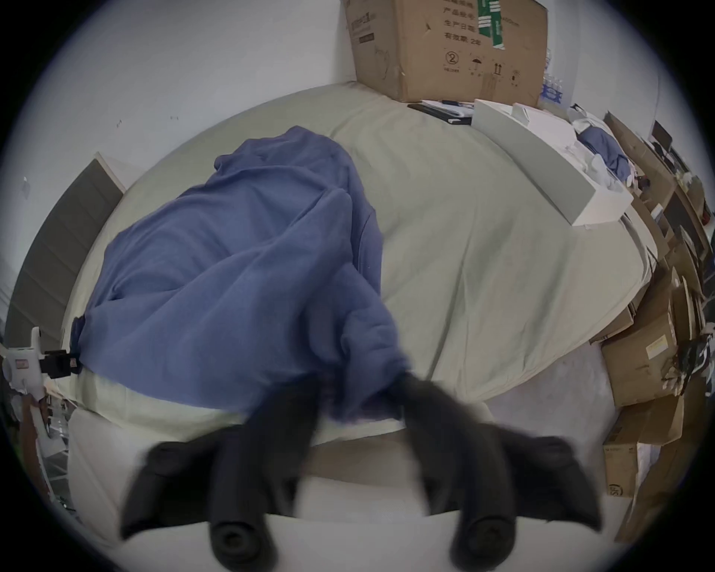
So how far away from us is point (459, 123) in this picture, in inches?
Estimated at 11.8 inches.

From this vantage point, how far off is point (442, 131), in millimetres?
Looks like 282 millimetres.

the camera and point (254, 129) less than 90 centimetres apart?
yes

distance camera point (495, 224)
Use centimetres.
Maybe 17.6 centimetres.

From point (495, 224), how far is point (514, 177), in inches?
Somewhere around 4.8 inches.

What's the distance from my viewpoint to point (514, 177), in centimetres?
It's roughly 21.1 centimetres from the lens.

